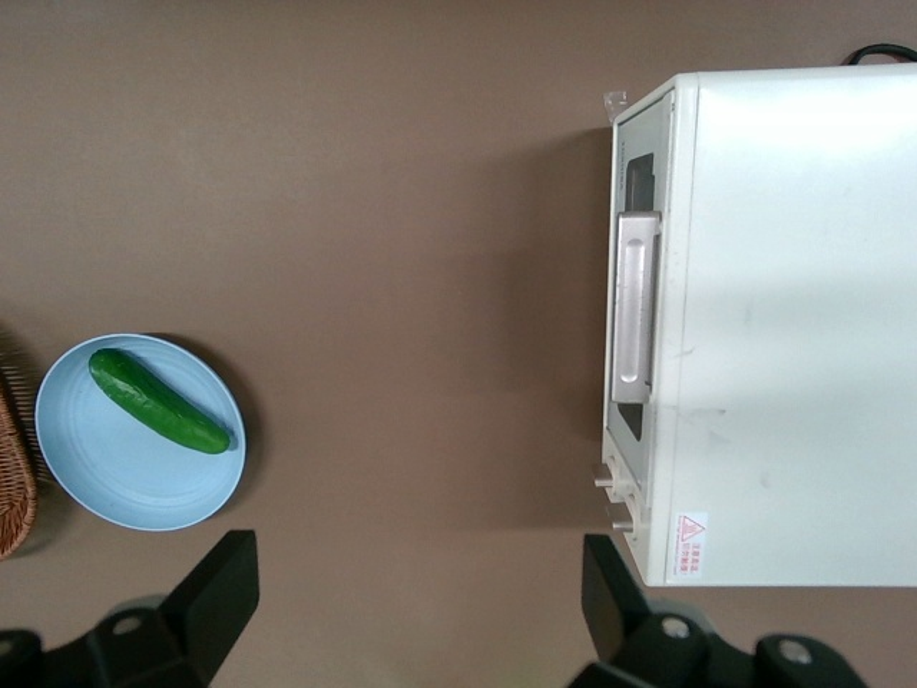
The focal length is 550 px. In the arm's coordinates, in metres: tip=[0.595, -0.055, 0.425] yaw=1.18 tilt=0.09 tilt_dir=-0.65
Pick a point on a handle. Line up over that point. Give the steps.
Handle: pixel (638, 228)
Spot straight below the gripper: (466, 306)
Error right in the picture ≈ 0.120 m
Error up in the picture ≈ 0.079 m
Picture right, in the arm's axes = (cos(yaw), sin(yaw)) = (cos(1.18), sin(1.18)) = (0.381, 0.925)
Picture up, in the arm's axes = (-sin(yaw), cos(yaw)) = (-0.925, 0.381)
Move = error right × picture right + error up × picture up = 0.120 × (0.381, 0.925) + 0.079 × (-0.925, 0.381) = (-0.027, 0.141) m
Goal = tip + move = (0.595, -0.055) + (-0.027, 0.141) = (0.568, 0.086) m
Length of the move = √((-0.027)² + 0.141²) = 0.144 m
Lined up already (within 0.02 m)? 0.144 ≥ 0.02, so no
